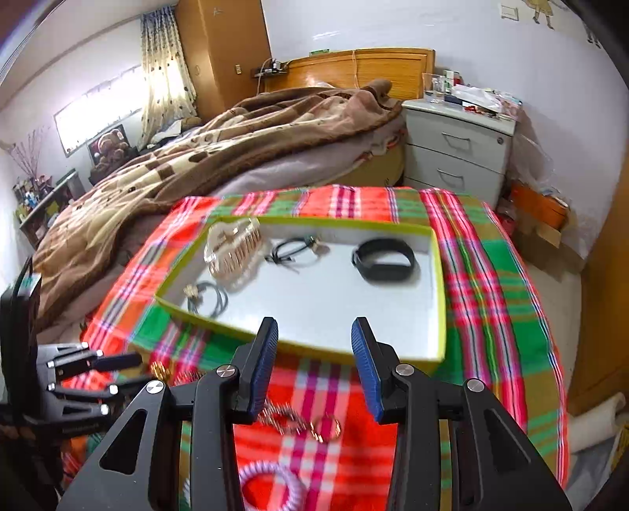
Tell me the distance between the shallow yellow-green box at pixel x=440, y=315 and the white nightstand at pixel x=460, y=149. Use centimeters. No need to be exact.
approx 73 centimeters
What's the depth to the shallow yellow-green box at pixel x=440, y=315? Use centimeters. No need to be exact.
I'd estimate 17 centimeters.
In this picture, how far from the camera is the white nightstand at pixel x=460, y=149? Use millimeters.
Close to 630 millimeters.
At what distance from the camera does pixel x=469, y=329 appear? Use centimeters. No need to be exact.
The camera is 18 centimeters from pixel x=469, y=329.
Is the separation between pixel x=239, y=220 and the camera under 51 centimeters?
yes
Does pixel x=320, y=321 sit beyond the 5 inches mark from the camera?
yes
